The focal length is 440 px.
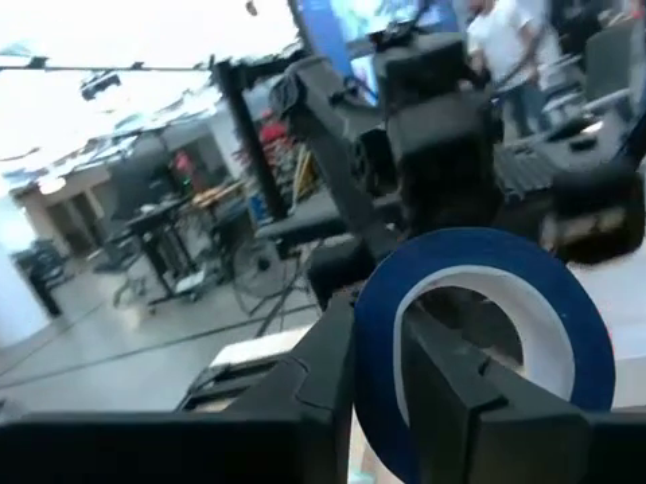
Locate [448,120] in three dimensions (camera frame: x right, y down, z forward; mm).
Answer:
(66, -64, 228)

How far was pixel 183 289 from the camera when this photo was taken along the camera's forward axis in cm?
427.4

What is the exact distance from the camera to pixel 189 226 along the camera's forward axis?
4.134 meters

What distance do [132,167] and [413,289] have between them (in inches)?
171.79

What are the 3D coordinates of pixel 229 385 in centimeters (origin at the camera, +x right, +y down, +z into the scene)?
(-15.0, 23.0, 70.1)

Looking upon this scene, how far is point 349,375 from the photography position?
0.257 ft

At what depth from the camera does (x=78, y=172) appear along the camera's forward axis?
14.675 feet

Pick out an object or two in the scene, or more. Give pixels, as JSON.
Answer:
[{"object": "ring", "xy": [483, 252]}]

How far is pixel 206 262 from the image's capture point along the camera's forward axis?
4172 millimetres

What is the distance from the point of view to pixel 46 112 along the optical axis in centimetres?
422.8

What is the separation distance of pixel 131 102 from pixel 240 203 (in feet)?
4.694

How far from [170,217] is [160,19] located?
1.734m

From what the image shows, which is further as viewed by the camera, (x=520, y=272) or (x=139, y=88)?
(x=139, y=88)

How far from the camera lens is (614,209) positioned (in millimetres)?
229

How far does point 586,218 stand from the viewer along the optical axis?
0.774 ft

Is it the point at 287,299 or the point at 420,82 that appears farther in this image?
the point at 287,299

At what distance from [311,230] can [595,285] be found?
0.576 m

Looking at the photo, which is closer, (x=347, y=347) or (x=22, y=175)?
(x=347, y=347)
